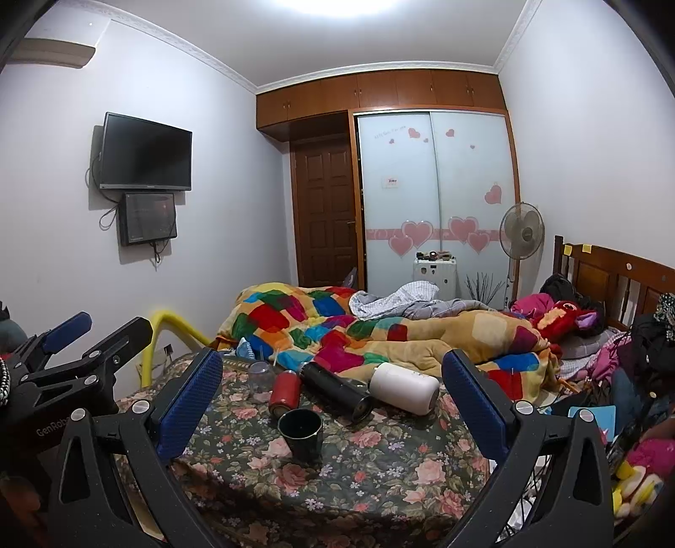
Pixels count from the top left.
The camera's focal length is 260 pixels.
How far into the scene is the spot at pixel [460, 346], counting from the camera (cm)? It's roughly 76.6 cm from the lens.
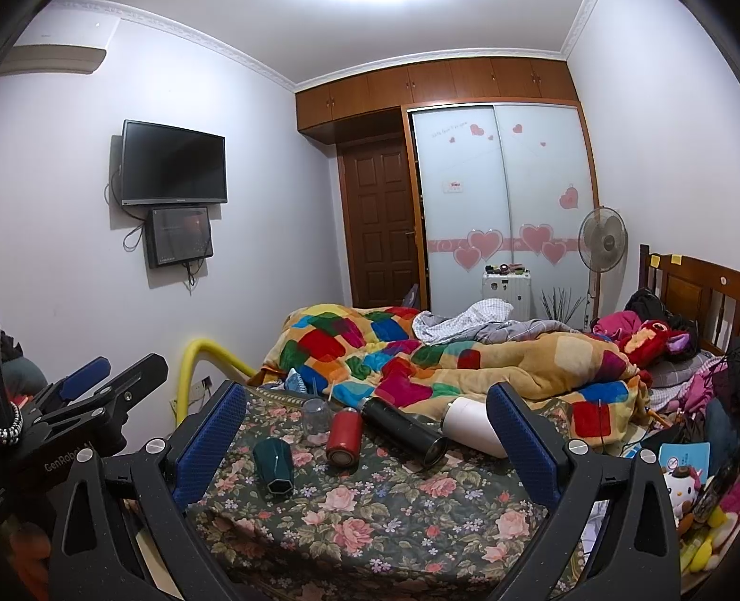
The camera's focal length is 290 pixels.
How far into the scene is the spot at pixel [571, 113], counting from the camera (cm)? It's roughly 159.9 cm from the lens.
